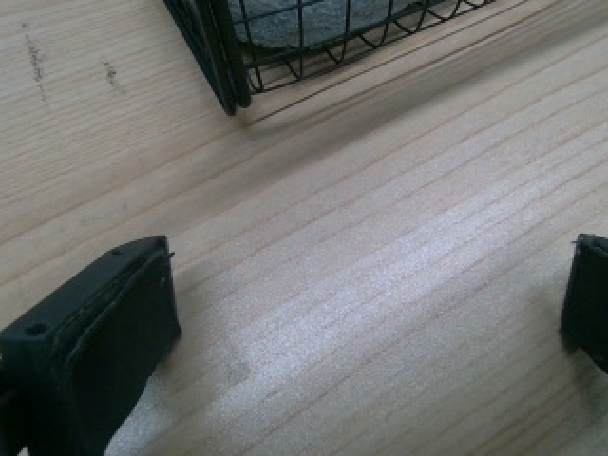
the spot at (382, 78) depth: 5.2 inches
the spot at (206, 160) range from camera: 4.8 inches
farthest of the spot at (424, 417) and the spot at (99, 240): the spot at (99, 240)
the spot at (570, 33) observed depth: 5.3 inches
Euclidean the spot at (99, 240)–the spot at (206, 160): 1.4 inches
